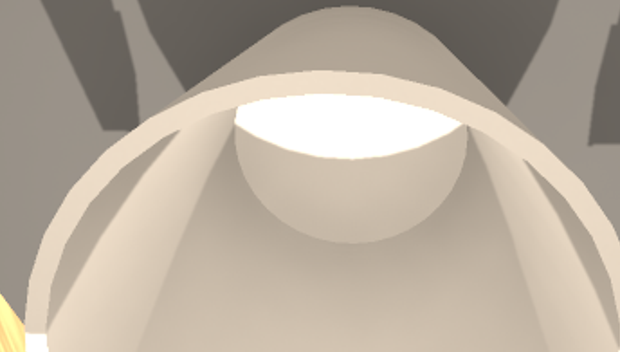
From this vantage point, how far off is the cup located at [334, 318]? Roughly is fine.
0.20 meters
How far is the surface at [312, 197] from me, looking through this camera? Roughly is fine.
0.22 meters
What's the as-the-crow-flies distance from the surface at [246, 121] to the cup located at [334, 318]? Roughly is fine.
0.05 meters
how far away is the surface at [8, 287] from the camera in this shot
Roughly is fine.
0.24 meters
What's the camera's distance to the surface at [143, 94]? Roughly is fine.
0.22 meters
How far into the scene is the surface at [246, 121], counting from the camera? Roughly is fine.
0.22 meters
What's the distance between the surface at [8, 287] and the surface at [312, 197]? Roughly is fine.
0.08 meters
